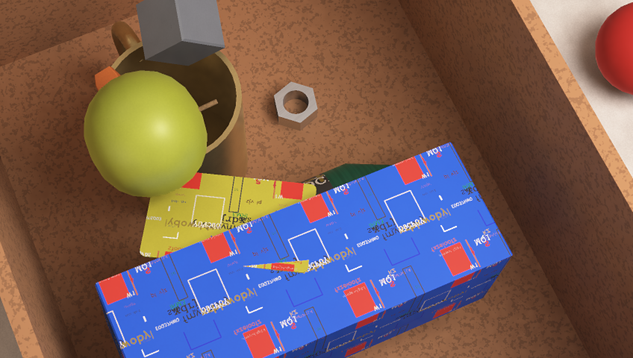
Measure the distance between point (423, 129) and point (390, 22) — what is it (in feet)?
0.265

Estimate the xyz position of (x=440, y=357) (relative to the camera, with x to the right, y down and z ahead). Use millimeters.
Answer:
(75, 108, 702)

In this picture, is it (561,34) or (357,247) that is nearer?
(357,247)

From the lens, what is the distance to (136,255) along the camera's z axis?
72.0 centimetres

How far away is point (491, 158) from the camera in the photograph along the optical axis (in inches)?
28.79

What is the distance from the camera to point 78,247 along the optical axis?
721mm

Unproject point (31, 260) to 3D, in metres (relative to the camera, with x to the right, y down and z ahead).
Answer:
(-0.163, 0.047, 0.661)

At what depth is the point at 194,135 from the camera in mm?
573

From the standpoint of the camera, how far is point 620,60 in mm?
729

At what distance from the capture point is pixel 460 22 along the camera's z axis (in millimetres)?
685

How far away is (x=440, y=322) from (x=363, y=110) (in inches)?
5.83

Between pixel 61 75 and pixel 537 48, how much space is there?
0.328 metres

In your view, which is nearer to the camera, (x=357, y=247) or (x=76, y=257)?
(x=357, y=247)

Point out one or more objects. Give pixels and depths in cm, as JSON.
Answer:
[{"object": "nut", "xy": [295, 94], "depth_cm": 75.3}, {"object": "box", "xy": [351, 285], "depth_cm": 58.7}]

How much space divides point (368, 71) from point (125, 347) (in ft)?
0.933

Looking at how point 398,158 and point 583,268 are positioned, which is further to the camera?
point 398,158

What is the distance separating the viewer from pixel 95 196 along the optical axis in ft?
2.405

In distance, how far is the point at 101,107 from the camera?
0.566 meters
